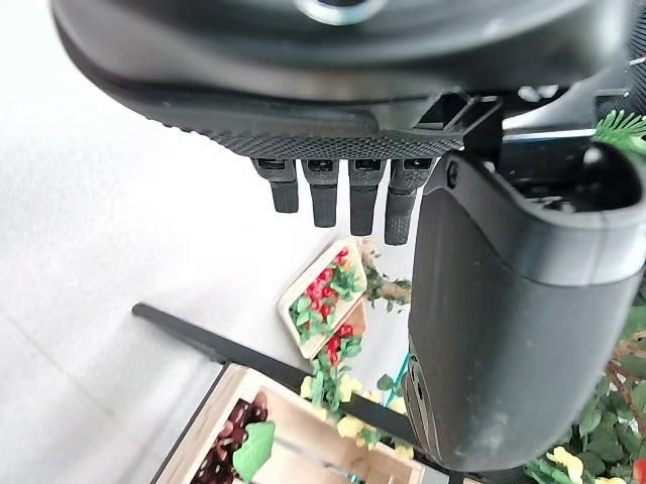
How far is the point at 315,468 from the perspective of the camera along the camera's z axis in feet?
1.606

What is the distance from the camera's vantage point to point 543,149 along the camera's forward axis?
0.061 meters

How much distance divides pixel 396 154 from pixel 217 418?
15.41 inches

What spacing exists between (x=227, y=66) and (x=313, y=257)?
3.512 ft

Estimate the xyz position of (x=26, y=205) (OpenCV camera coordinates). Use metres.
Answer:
(-0.473, -0.068, 0.453)

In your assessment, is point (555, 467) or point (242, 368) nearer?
point (555, 467)

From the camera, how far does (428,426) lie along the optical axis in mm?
91

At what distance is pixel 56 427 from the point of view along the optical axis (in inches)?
20.58

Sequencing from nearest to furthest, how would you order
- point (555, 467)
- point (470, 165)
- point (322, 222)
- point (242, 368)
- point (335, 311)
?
point (470, 165)
point (322, 222)
point (555, 467)
point (242, 368)
point (335, 311)

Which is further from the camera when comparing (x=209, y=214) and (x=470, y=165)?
(x=209, y=214)

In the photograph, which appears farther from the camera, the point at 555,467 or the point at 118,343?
the point at 118,343

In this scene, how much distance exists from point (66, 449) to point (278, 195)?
72.0 cm

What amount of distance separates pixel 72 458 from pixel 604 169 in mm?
835

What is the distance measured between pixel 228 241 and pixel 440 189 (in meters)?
0.771

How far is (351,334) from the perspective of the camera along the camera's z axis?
1235mm

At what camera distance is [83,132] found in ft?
1.629

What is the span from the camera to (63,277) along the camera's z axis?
0.505m

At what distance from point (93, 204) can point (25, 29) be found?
25.6 cm

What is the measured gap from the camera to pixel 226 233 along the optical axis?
76.9 centimetres

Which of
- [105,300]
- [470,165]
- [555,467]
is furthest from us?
[105,300]

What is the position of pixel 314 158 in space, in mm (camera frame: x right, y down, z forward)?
(-9, -29, 97)

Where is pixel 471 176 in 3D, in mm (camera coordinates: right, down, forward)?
(25, -14, 60)

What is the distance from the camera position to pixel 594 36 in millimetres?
42
